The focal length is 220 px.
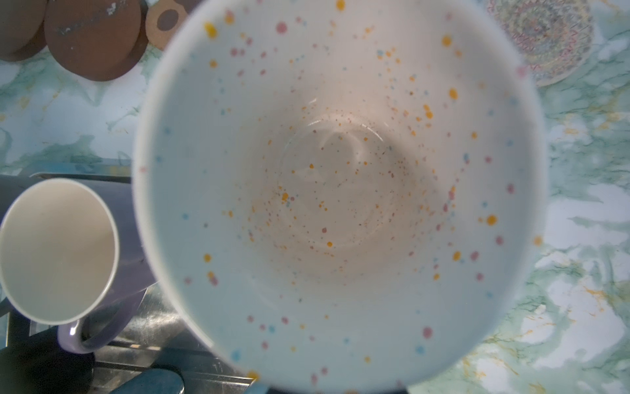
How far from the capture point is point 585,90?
207mm

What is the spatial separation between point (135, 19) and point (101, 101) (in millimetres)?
89

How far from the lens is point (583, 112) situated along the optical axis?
20.7 centimetres

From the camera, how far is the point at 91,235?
190 mm

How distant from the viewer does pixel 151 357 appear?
0.740 feet

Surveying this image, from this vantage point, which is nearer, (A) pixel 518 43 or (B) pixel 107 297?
(B) pixel 107 297

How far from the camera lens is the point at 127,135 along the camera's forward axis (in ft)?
0.772

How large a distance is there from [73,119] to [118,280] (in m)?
0.216

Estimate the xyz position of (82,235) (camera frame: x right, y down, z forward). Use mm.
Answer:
(-209, 35, 183)

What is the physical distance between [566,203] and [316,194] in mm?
239

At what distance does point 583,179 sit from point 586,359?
0.512ft

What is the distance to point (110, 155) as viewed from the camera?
235 millimetres

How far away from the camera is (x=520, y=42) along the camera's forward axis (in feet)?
0.677

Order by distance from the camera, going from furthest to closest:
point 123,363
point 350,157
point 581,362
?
1. point 123,363
2. point 581,362
3. point 350,157

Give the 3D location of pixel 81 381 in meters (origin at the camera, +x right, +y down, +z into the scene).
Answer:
(-0.252, 0.177, 0.220)

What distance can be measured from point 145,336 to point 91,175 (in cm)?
16.6

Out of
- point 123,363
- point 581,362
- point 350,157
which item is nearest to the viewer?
point 350,157

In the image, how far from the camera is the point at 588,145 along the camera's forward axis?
0.675 ft

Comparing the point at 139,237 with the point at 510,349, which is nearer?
the point at 139,237

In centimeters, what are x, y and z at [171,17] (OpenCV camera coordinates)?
(-17.0, -17.0, 22.9)

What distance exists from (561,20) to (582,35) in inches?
0.91

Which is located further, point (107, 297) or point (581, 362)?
point (581, 362)

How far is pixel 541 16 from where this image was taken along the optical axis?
208 millimetres
